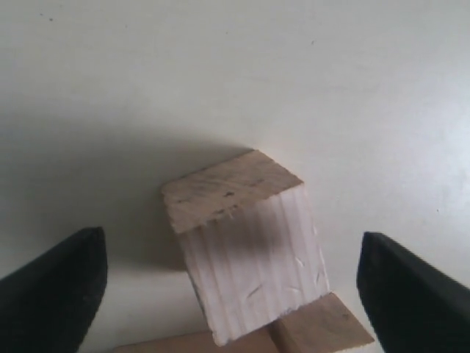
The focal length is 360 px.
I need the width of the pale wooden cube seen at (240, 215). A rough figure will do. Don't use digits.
Five centimetres.
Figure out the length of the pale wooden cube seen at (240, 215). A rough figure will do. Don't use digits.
Seven centimetres.
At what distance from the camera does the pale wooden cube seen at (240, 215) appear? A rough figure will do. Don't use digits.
Thirteen centimetres.
